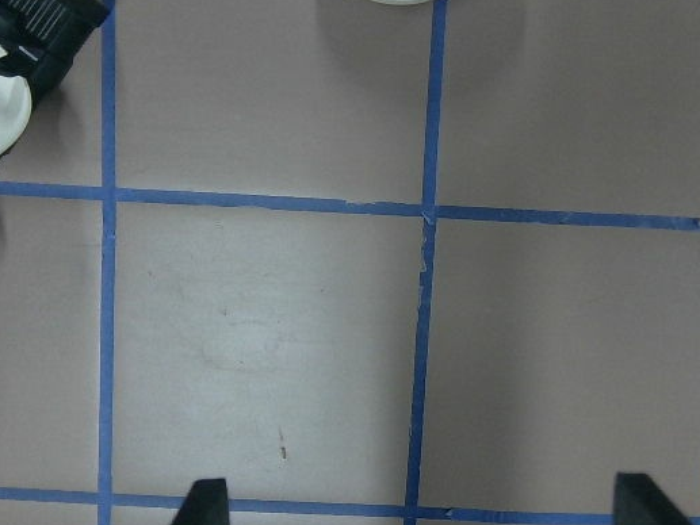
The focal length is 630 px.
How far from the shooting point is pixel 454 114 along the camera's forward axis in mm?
464

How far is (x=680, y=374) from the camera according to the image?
48.2cm

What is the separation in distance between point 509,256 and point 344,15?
0.22 m

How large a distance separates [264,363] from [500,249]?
7.88 inches

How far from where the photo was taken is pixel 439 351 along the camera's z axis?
483 mm

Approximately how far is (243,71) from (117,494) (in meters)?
0.34

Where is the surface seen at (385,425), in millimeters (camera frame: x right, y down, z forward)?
(28, 128, 490)

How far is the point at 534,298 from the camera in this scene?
477 millimetres

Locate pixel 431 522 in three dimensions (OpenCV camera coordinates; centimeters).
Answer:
(6.5, 20.8, 49.7)

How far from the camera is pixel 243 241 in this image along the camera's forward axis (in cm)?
47.6

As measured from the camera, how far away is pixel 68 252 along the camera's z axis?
478mm

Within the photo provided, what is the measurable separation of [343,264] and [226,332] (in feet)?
0.34

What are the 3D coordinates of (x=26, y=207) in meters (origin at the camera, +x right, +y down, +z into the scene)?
(-0.241, -0.041, 0.475)

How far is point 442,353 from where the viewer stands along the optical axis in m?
0.48

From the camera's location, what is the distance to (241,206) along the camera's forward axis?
1.552 ft

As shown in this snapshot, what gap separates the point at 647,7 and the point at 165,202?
1.257ft

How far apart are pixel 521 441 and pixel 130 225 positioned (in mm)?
344

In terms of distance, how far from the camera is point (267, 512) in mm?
498

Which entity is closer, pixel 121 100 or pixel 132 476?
pixel 121 100
